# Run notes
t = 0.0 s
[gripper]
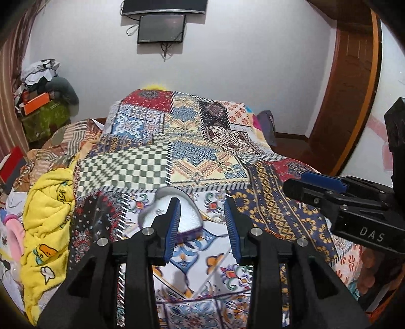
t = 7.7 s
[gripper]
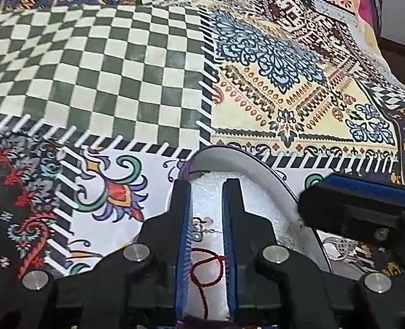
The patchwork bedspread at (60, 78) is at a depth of 7.5 inches.
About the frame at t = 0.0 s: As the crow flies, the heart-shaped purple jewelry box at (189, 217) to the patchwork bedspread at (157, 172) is 5.3 inches.
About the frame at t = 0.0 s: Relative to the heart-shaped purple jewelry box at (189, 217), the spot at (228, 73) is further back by 42.9 inches.
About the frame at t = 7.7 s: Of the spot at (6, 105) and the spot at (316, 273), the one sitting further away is the spot at (6, 105).
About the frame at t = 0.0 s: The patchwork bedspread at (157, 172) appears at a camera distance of 12.6 inches.
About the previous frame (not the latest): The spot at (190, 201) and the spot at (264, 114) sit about 62.0 inches from each other.
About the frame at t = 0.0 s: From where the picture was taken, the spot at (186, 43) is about 42.3 inches away.
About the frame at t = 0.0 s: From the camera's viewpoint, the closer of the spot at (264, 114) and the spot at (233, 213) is the spot at (233, 213).
